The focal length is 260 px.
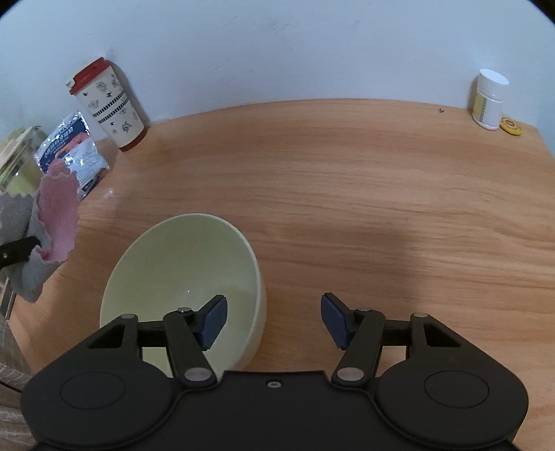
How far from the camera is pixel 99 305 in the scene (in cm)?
23.0

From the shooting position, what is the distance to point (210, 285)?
16.8 centimetres

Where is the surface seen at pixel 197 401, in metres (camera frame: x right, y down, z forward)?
(-0.017, 0.034, 0.045)

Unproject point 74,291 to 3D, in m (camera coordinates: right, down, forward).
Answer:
(-0.265, 0.067, 0.254)

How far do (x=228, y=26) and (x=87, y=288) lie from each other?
0.366 metres

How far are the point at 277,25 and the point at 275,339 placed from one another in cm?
32.4

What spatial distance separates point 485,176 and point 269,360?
0.250 meters

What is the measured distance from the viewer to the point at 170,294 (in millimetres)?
166

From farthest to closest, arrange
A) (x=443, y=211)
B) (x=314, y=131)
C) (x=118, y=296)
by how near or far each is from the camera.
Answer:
(x=314, y=131) > (x=443, y=211) > (x=118, y=296)

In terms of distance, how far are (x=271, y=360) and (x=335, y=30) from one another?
329mm

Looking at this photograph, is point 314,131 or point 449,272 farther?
point 314,131

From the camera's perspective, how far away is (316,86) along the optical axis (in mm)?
291

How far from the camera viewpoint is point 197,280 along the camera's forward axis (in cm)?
16.7

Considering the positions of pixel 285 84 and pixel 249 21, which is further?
pixel 285 84

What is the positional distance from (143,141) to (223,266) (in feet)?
1.190

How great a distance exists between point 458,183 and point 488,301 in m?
0.110

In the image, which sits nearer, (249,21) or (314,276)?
(314,276)

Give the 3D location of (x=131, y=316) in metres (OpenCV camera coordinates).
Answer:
(-0.059, 0.030, 0.089)

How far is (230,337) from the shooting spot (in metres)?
0.167

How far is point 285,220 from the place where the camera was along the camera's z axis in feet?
0.718

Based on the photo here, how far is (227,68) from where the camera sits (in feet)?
0.970

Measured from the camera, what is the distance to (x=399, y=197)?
0.655ft

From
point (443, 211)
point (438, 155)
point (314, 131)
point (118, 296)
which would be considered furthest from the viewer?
point (314, 131)
